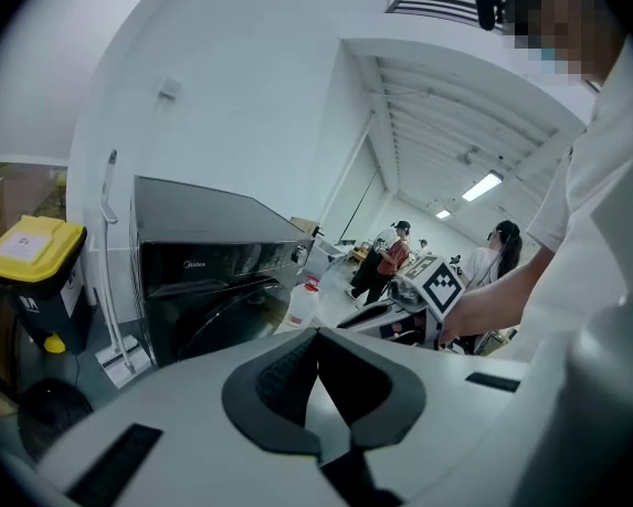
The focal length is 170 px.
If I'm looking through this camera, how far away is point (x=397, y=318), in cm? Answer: around 20.7 centimeters
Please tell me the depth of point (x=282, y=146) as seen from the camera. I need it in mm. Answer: around 1160 millimeters
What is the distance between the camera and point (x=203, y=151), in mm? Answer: around 742 millimeters
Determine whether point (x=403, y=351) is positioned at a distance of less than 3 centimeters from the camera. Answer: nope
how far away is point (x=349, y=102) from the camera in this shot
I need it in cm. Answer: around 139.5 centimeters
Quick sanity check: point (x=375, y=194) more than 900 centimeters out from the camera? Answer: nope
